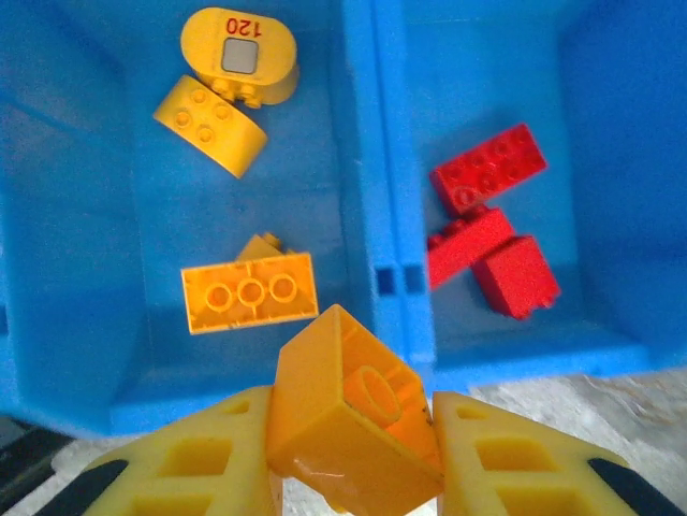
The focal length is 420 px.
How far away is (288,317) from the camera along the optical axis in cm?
20.7

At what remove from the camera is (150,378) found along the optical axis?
0.24 metres

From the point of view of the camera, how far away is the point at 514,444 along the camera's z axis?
70mm

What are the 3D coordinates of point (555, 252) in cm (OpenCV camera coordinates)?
(13.6, -0.4, 27.6)

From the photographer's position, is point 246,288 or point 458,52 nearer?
point 246,288

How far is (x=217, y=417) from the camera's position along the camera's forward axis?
0.08 meters

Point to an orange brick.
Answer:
(345, 371)

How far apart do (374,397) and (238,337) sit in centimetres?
19.2

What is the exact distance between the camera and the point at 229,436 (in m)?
0.07

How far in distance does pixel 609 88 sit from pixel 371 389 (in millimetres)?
240

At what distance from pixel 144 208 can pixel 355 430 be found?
23.3cm

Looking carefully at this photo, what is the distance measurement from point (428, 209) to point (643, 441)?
0.21 metres

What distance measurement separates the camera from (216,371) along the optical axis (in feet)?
0.82

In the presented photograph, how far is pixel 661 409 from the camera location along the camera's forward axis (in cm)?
28.2

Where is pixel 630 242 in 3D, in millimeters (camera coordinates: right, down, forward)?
(157, -9, 232)

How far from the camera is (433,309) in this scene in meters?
0.27

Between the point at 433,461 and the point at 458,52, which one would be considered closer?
the point at 433,461

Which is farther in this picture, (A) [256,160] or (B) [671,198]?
(A) [256,160]
